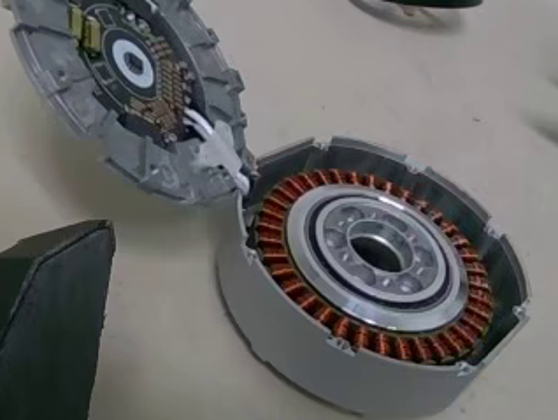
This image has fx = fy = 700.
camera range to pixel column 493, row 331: 18.7 cm
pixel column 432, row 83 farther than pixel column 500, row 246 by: 11.7 cm
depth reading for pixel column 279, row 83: 27.6 cm
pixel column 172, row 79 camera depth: 18.2 cm
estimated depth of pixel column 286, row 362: 16.9 cm
